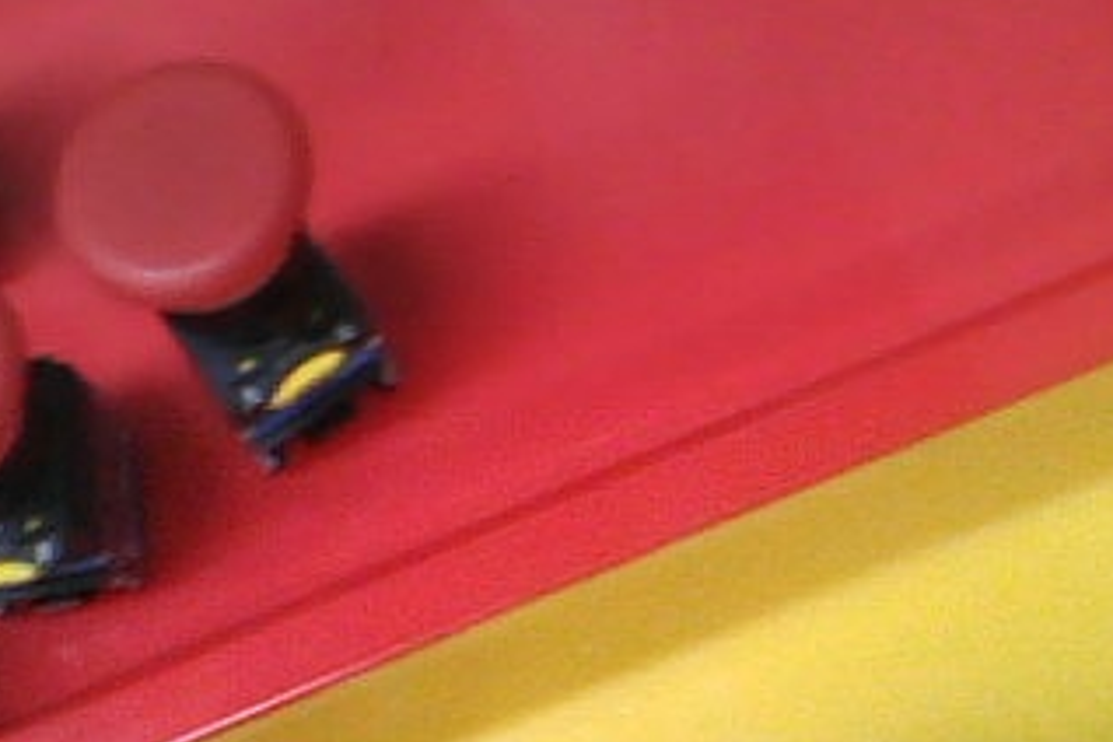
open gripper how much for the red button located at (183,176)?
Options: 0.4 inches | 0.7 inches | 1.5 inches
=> 1.5 inches
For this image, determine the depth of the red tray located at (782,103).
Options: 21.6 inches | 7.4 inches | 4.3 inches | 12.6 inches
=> 12.6 inches
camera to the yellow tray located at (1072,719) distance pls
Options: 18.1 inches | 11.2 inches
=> 11.2 inches
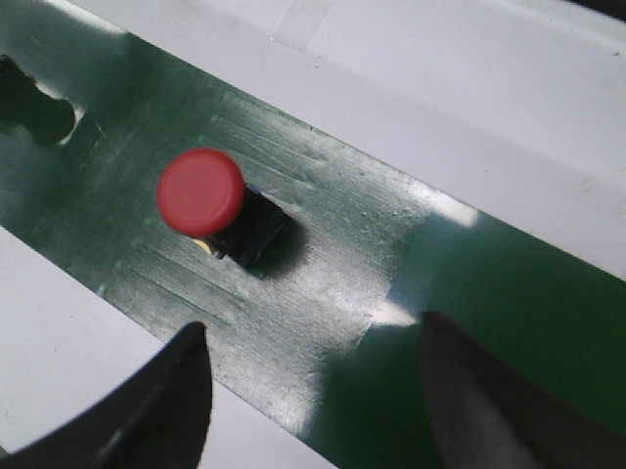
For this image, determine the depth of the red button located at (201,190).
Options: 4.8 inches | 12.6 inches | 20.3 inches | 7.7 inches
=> 7.7 inches
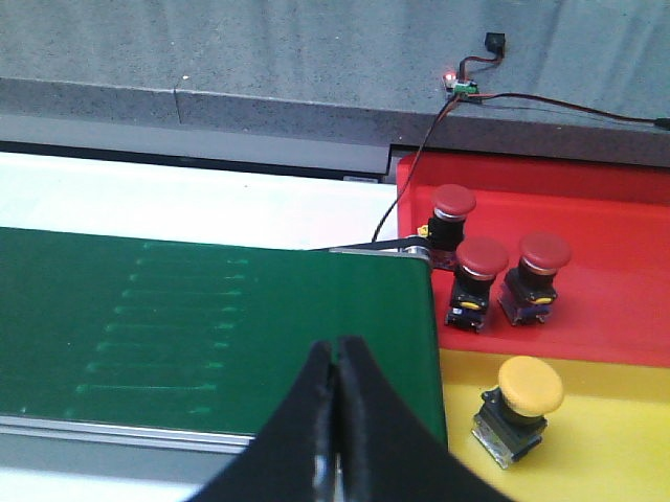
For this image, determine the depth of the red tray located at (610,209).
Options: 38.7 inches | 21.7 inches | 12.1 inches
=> 21.7 inches
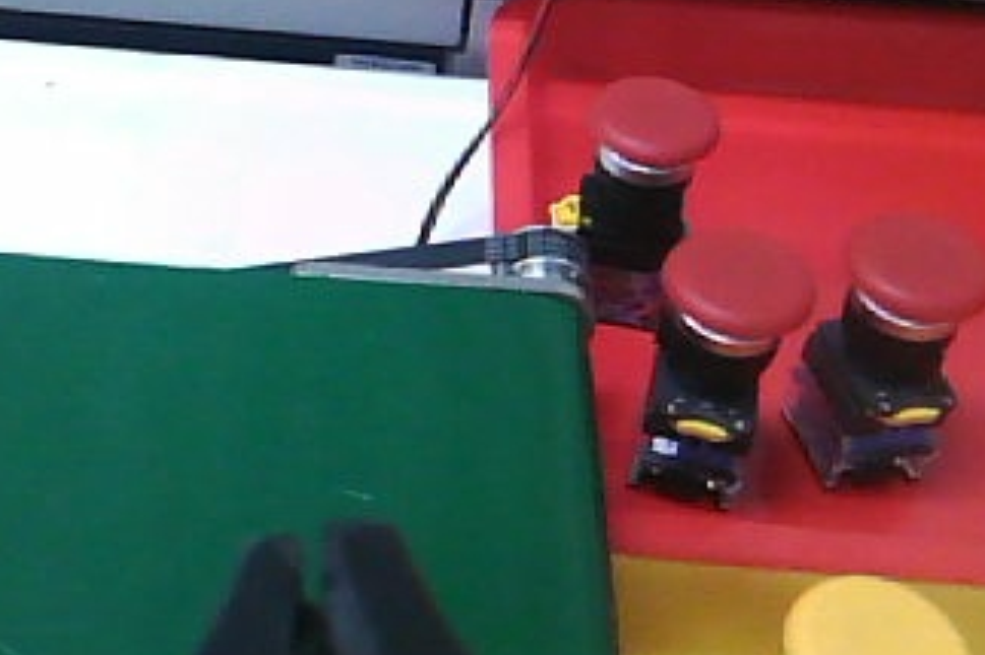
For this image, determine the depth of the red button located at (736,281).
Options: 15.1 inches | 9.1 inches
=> 15.1 inches
